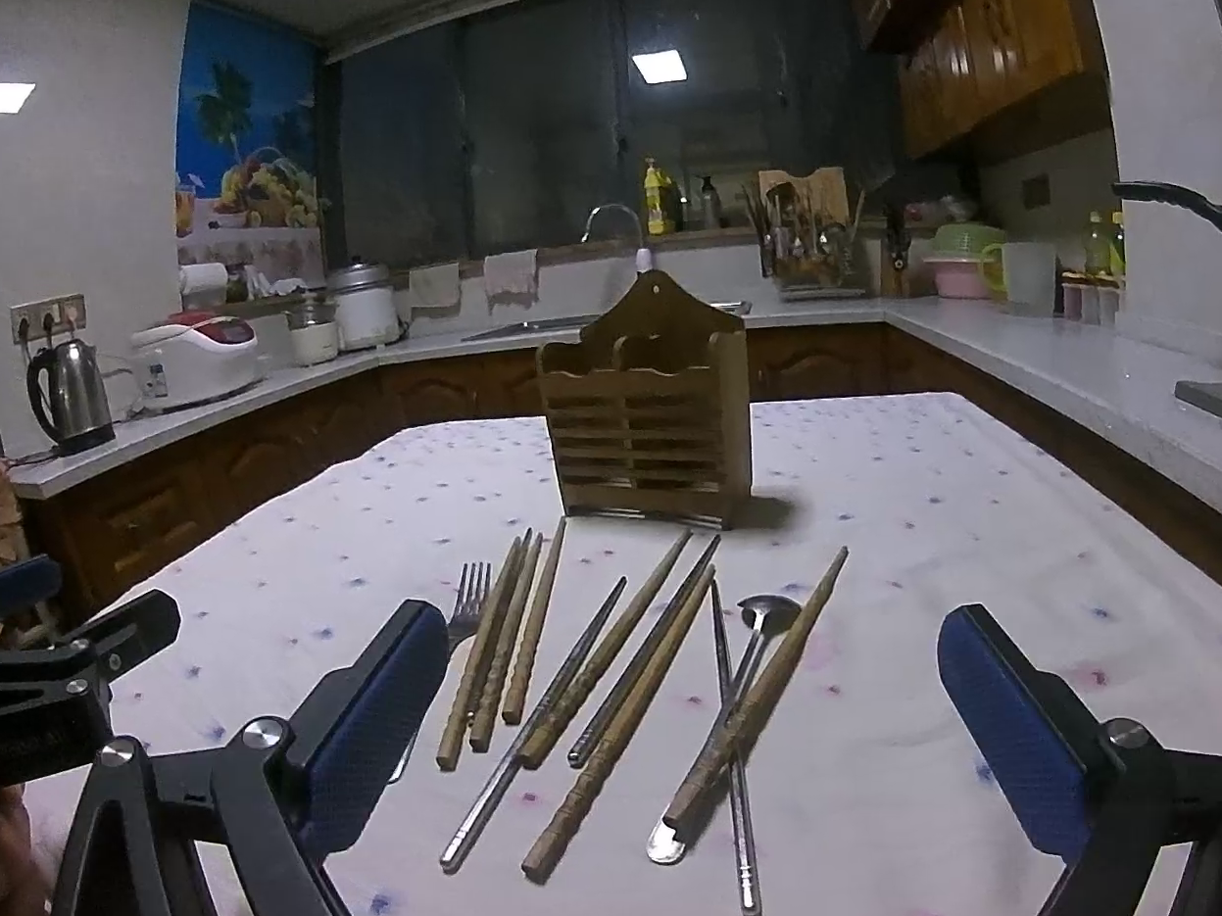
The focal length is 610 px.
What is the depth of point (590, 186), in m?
2.085
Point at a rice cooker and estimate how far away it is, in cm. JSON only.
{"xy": [363, 289], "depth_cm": 178.5}
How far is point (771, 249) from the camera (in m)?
1.746
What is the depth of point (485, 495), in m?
0.530
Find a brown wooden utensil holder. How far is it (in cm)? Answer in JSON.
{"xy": [646, 404], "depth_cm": 42.3}
